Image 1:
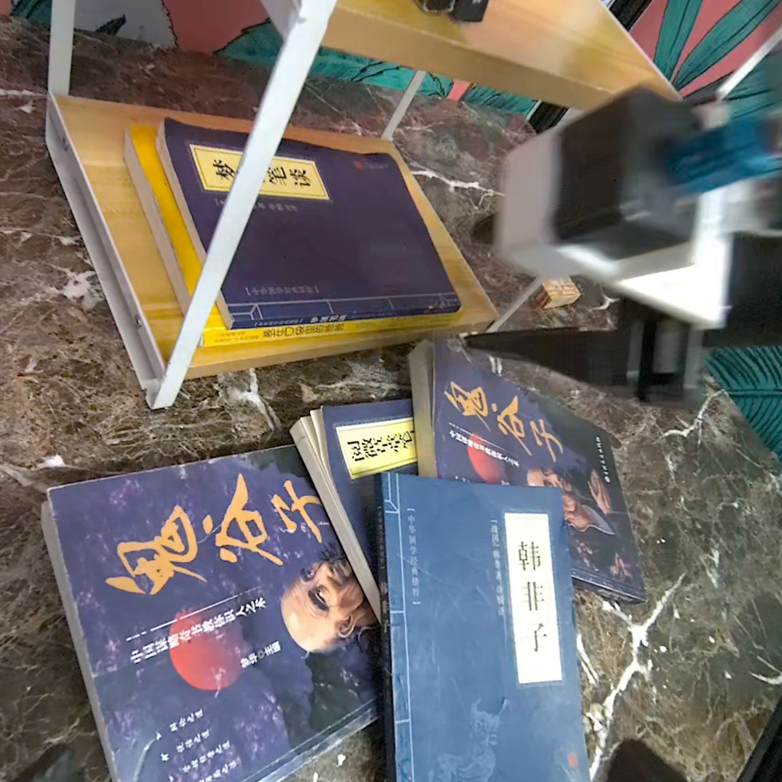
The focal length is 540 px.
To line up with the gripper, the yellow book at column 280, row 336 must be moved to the right in this image.
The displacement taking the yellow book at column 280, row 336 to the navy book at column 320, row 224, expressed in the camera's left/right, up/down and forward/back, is 2.3 centimeters to the right, 7.5 centimeters up and 3.1 centimeters forward.
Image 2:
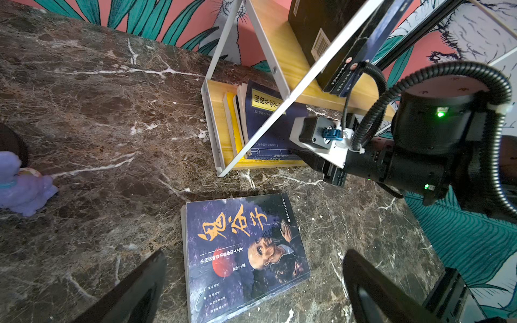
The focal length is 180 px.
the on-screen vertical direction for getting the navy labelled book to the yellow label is up
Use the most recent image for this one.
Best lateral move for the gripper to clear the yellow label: left.
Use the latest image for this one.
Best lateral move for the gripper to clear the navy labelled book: right.
